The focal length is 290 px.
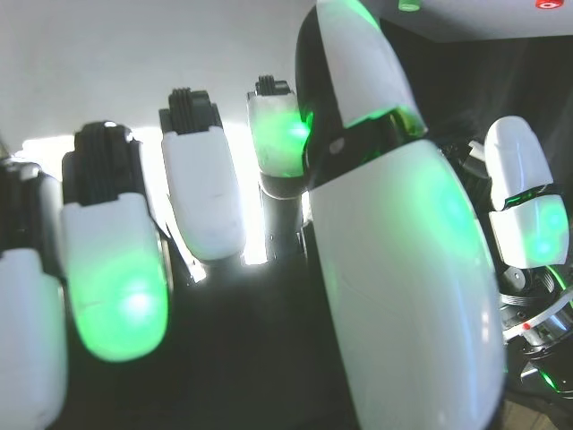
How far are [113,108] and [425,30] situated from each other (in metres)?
0.549

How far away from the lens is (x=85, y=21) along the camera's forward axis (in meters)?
0.300

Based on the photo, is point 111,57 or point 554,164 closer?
point 111,57

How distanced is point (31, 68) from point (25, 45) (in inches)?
0.90

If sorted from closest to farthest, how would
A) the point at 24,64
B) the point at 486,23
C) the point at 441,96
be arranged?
the point at 24,64
the point at 486,23
the point at 441,96

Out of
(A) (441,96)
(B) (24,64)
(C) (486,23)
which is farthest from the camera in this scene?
(A) (441,96)

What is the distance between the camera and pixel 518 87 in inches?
21.84

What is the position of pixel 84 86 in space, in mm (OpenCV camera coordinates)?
(-242, -172, 325)

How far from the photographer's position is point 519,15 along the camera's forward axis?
1.306 ft

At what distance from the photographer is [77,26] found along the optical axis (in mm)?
299

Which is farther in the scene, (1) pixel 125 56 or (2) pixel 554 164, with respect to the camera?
(2) pixel 554 164

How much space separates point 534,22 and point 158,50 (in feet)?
1.844

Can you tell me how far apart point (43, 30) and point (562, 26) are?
0.719 metres

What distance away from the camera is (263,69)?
0.423 m

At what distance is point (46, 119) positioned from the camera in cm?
31.8

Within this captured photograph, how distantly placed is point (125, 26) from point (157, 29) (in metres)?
0.036

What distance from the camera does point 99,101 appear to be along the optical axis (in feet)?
1.116

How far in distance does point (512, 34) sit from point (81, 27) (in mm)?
658

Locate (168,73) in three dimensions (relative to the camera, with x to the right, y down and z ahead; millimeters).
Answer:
(-156, -206, 365)

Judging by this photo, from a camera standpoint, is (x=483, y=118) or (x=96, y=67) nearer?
(x=96, y=67)

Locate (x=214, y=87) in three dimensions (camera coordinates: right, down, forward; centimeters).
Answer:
(-10.4, -20.3, 39.9)

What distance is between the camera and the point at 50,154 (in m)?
0.335

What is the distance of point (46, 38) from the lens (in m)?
0.289
